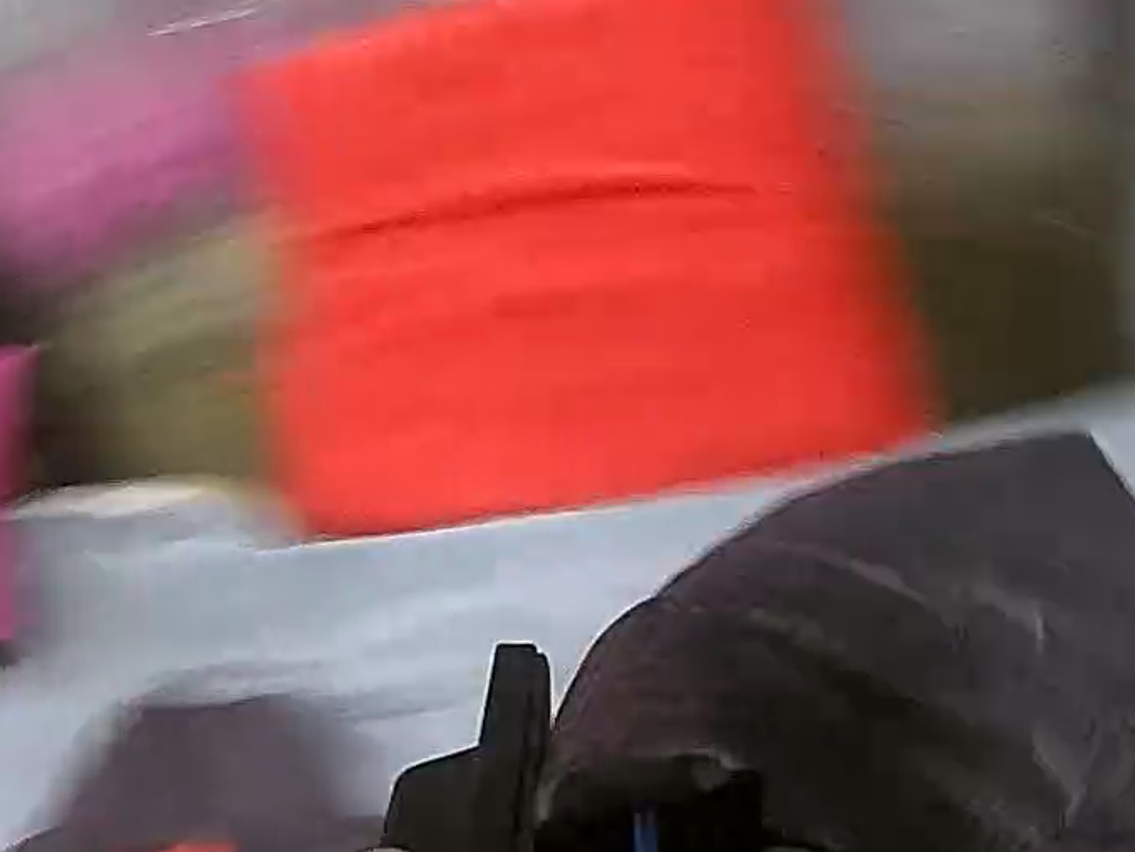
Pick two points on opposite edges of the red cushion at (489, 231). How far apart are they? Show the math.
True size ≈ 37.4 cm
Edges: (283, 269), (854, 164)
Apparent size = sqrt((854 - 283)^2 + (269 - 164)^2) = 581 px
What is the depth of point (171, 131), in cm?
77.5
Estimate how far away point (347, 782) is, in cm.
41.5
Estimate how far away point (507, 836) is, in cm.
8.4
